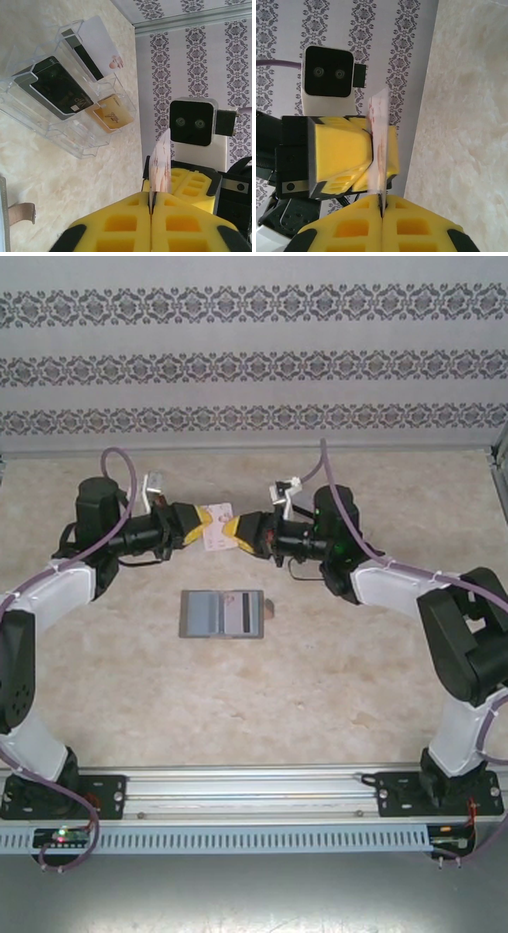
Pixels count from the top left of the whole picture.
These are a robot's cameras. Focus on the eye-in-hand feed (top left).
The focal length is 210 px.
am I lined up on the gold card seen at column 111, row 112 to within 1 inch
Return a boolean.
False

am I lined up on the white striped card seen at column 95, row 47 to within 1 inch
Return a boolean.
False

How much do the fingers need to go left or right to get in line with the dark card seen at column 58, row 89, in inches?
4.6 inches to the left

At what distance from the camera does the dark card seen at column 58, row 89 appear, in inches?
10.2 inches

